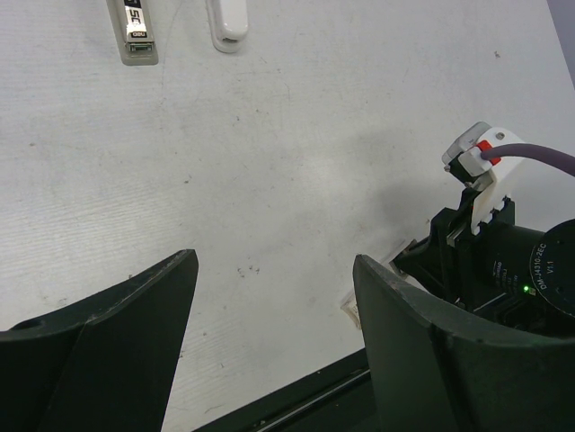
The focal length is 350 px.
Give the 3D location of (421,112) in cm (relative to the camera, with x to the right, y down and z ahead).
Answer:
(17.8, -14.0, 46.0)

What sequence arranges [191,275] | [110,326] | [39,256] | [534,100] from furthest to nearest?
1. [534,100]
2. [39,256]
3. [191,275]
4. [110,326]

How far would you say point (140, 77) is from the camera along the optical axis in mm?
326

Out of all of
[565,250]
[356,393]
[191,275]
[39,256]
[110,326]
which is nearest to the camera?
[110,326]

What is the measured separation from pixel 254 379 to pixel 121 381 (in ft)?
0.88

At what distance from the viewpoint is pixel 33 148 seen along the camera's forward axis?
0.28m

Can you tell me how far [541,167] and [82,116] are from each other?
624 mm

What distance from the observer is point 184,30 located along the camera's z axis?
349 mm

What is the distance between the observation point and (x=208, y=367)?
31.4 cm

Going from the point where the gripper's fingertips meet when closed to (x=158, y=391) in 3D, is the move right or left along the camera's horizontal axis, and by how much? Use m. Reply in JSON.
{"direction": "left", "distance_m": 0.035}

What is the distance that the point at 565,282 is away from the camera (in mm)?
194

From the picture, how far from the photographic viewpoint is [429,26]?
489 mm

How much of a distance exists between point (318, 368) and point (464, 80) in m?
0.44

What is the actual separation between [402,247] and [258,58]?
0.874ft

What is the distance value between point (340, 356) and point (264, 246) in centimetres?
14.0

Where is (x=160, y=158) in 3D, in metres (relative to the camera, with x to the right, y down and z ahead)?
(-0.115, -0.056, 0.323)

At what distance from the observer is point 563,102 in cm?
59.4

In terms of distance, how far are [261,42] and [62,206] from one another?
0.26 m

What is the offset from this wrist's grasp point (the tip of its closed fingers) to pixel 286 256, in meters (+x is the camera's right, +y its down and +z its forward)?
(0.006, 0.019, 0.209)

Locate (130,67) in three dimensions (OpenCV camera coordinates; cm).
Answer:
(-14.3, -14.1, 32.4)

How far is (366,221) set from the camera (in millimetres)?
401

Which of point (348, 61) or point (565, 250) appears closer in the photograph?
point (565, 250)

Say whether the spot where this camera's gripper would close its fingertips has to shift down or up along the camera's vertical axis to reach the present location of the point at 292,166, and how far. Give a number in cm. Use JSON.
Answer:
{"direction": "up", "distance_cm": 7.4}

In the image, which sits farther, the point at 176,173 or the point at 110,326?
the point at 176,173

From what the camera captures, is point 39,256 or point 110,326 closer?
point 110,326

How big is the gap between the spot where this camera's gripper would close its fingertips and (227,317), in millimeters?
198

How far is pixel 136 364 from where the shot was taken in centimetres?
9.3
